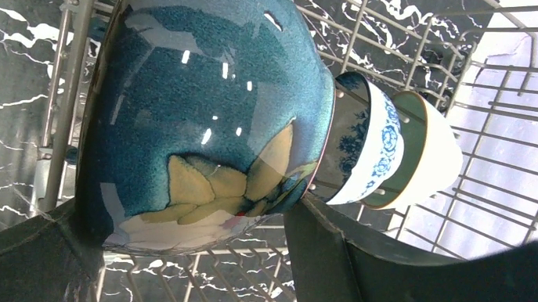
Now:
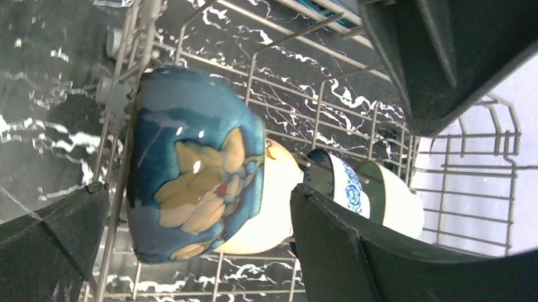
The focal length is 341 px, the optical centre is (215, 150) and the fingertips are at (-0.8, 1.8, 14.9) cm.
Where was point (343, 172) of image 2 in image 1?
[382, 108]
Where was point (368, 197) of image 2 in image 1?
[404, 141]
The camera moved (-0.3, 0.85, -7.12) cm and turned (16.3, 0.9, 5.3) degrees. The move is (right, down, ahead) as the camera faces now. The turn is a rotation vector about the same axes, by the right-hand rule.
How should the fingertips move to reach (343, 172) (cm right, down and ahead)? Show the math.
Same point in image 1: (382, 108)
Lens distortion: small
Without the rotation = (382, 108) rotated by (-16.3, -0.9, -5.3) degrees = (375, 191)
Disparity in x = 375 - 343 = 32 px
Pixels from centre = 375 - 215 = 160 px
Depth = (focal length × move right - pixels from centre × move ahead) / disparity = (341 × (-0.3) - 160 × (-7.12)) / 32 = (-102.3 - (-1139.2)) / 32 = 1036.9 / 32 = 32.4 cm
Right of the camera = (x - centre x) × depth / focal length = (343 - 215) × 32.4 / 341 = 12.2 cm
Down from the camera = (y - centre y) × depth / focal length = (172 - 150) × 32.4 / 341 = 2.1 cm
From the fingertips = (right, down, depth) - fingertips = (12.2, 2.1, 32.4) - (-0.8, 1.8, 14.9) = (13.0, 0.3, 17.5) cm
Between the fingers? no
